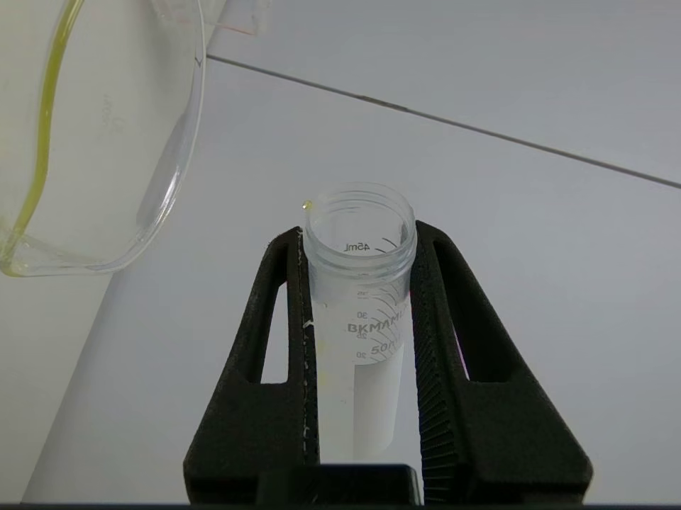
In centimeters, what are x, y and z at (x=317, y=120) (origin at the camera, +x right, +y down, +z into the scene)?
(-2.1, -12.2, 42.0)

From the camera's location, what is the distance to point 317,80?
1.412 ft

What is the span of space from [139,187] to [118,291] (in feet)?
0.281

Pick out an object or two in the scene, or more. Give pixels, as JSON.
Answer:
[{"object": "beaker", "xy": [76, 141]}]

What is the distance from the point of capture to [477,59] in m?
0.453

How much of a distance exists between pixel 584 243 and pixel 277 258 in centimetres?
34.8

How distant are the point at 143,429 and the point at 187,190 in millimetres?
196

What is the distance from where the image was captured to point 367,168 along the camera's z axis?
0.413 m

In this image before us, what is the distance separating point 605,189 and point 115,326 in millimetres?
442

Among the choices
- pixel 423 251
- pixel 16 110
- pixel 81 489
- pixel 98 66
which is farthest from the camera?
pixel 81 489

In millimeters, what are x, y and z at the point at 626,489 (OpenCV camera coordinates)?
(223, 184, 366)

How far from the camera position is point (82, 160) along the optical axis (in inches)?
10.73

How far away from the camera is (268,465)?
0.298ft

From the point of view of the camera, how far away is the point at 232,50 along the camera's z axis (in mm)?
429

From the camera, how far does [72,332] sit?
31.3 centimetres

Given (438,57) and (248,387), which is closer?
(248,387)

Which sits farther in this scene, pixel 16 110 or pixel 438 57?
pixel 438 57

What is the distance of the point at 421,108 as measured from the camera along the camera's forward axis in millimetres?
434
